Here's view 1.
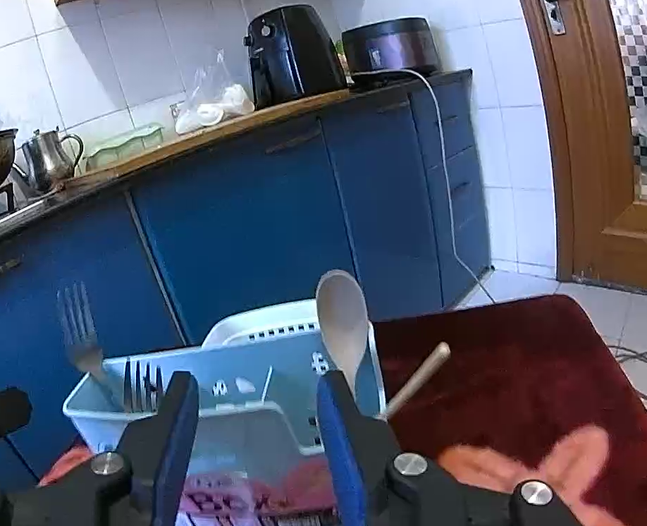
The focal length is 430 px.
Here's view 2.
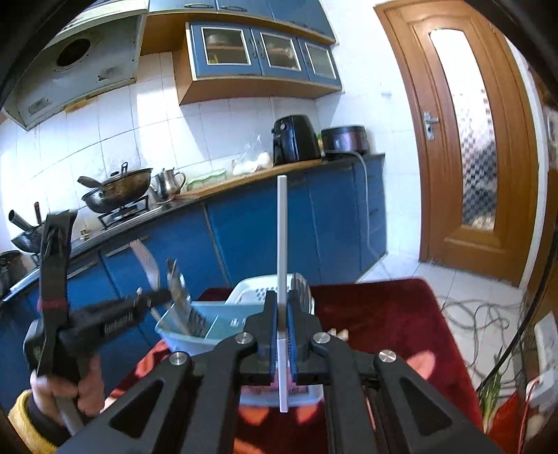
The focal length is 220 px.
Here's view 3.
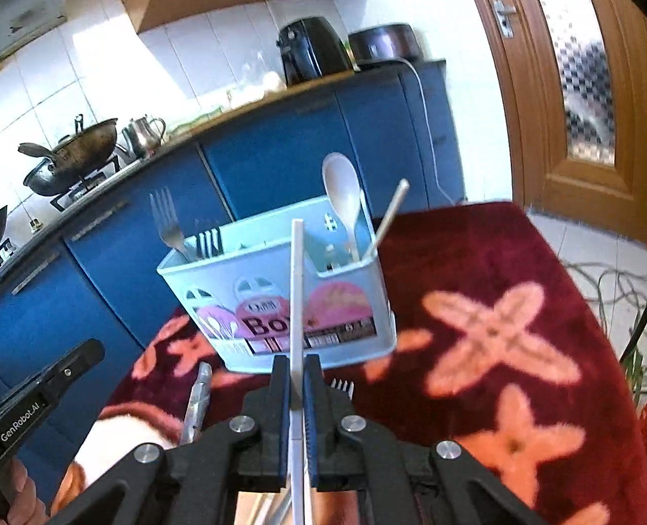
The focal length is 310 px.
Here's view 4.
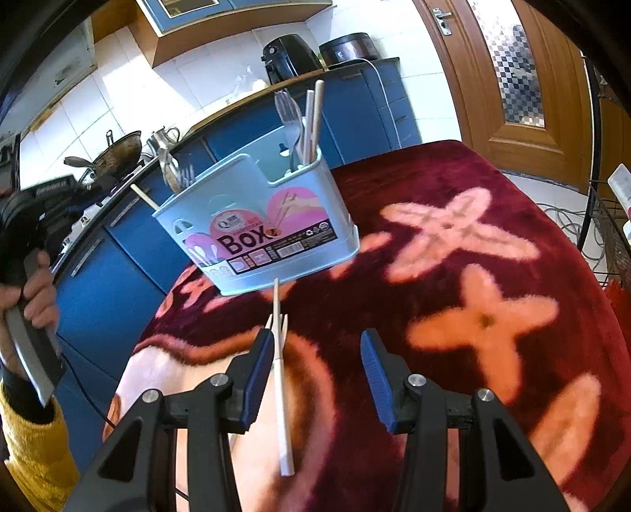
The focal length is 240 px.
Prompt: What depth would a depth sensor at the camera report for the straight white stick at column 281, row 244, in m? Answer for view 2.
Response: 0.117

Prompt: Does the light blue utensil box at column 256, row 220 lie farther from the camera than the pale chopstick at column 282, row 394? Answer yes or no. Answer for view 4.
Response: Yes.

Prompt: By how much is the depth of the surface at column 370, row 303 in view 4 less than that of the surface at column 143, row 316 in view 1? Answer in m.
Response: 0.509

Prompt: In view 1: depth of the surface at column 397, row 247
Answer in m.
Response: 1.188

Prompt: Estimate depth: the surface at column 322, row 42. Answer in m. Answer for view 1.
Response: 1.123

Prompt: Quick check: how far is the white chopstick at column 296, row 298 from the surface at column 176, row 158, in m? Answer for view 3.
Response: 0.647

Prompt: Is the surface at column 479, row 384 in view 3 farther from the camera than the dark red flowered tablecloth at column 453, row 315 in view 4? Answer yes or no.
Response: Yes.

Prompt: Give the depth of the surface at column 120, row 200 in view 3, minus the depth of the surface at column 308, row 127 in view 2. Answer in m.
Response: -0.519

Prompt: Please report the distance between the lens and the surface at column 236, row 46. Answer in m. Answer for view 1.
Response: 1.143

